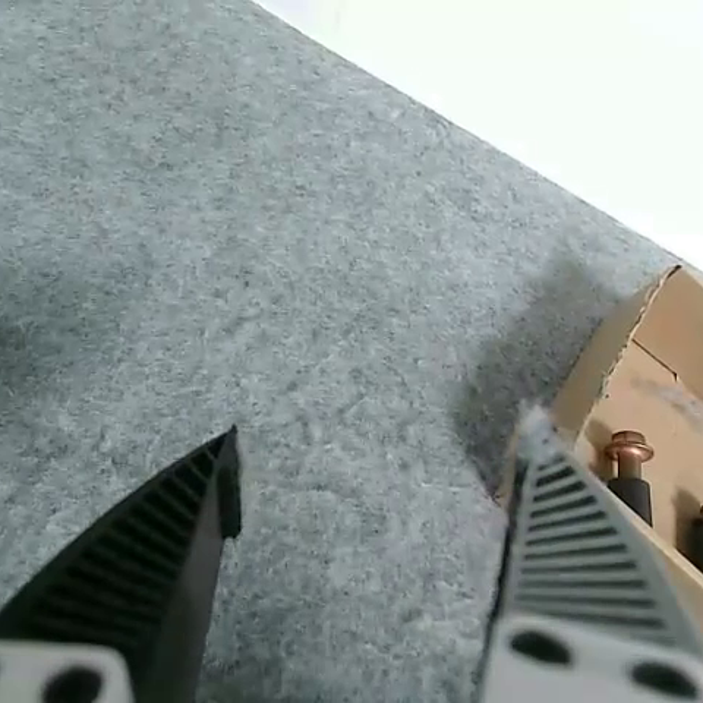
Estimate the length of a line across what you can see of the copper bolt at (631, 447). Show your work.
Physical size: about 2.1 cm
Endpoints: (617, 472), (639, 434)
Apparent size = sqrt((639 - 617)^2 + (472 - 434)^2) = 44 px
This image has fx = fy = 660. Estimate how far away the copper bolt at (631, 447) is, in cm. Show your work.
Distance from the camera = focal length * physical size / apparent size = 660 * 2.1 / 44 = 31.5 cm
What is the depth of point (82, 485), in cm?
23.2
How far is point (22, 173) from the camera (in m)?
0.285
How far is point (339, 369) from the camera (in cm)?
29.3
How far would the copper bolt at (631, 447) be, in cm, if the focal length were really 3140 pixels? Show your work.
Distance from the camera = focal length * physical size / apparent size = 3140 * 2.1 / 44 = 149.9 cm
